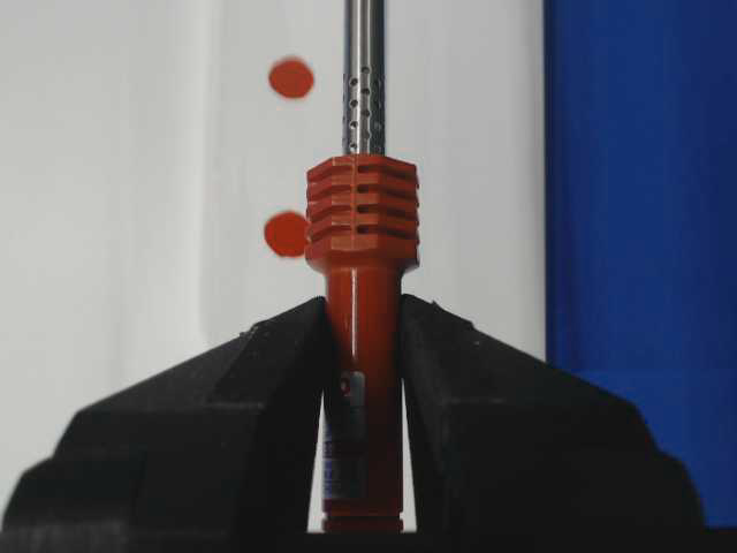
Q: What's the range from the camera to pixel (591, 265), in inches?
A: about 13.2 in
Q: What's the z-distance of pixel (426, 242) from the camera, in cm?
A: about 32.5 cm
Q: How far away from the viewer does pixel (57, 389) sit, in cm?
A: about 30.2 cm
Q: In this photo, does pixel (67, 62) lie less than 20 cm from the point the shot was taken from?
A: no
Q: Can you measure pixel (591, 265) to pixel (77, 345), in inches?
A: about 8.8 in
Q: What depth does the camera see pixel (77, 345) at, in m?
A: about 0.304 m
